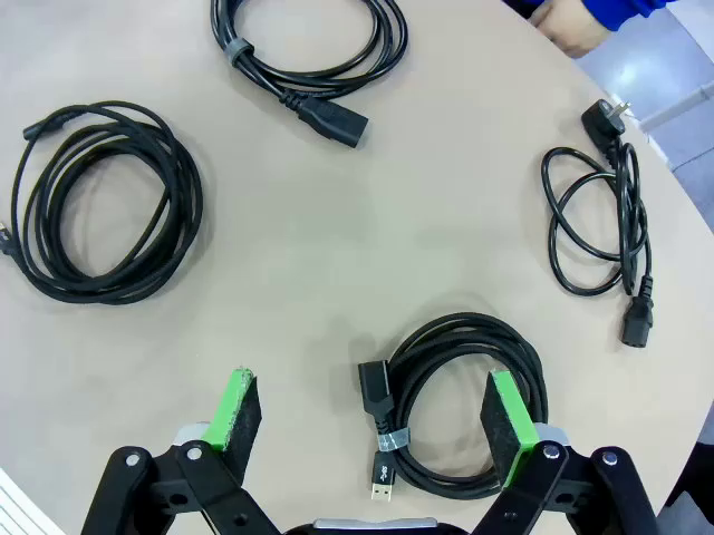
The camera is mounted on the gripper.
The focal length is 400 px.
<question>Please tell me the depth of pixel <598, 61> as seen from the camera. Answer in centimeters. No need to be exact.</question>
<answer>About 149 cm</answer>
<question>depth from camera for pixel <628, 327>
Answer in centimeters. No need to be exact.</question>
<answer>About 28 cm</answer>
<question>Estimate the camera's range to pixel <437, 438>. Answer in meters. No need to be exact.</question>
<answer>About 0.26 m</answer>
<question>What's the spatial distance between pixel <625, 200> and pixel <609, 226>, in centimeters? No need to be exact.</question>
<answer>About 3 cm</answer>
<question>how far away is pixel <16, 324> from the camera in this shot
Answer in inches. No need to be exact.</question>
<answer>About 8 in</answer>
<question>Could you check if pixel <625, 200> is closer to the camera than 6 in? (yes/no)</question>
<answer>No</answer>
